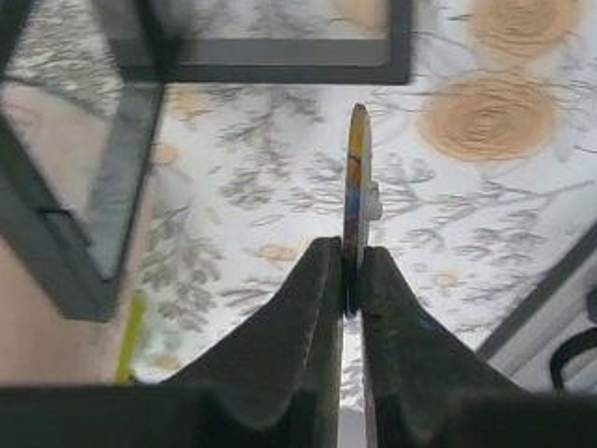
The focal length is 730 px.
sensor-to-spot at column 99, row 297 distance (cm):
15.0
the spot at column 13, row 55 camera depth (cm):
11.8
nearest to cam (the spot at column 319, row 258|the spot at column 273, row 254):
spot at column 319, row 258
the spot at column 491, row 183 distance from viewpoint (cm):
23.5
